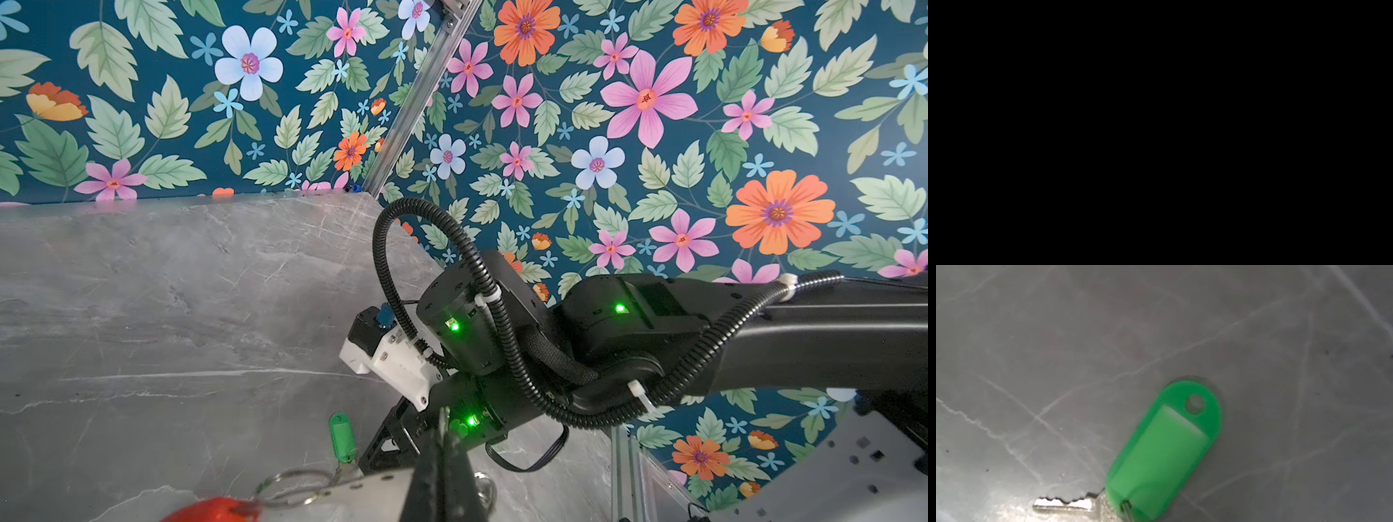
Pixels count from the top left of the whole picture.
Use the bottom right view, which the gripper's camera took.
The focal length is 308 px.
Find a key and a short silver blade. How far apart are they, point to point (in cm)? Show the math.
Key: at (1163, 454), depth ≈ 9.9 cm
Short silver blade: at (1062, 505), depth ≈ 11.2 cm
Gap in the image plane ≈ 4.0 cm
Depth gap = 11.2 − 9.9 = 1.3 cm
Total distance = √(gap in the image plane² + depth gap²) = √(4.0² + 1.3²) = 4.2 cm
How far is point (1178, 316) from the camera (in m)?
0.094
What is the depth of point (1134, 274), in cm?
9.4
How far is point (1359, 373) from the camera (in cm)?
8.9
